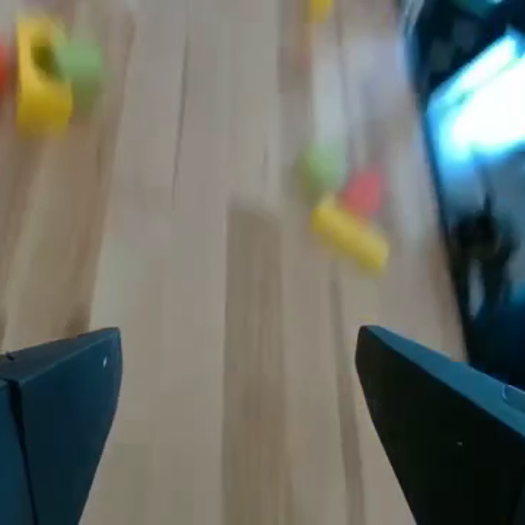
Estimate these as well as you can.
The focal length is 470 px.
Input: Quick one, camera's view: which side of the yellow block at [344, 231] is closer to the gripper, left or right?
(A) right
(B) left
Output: B
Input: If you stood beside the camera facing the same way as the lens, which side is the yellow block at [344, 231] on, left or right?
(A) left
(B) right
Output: B
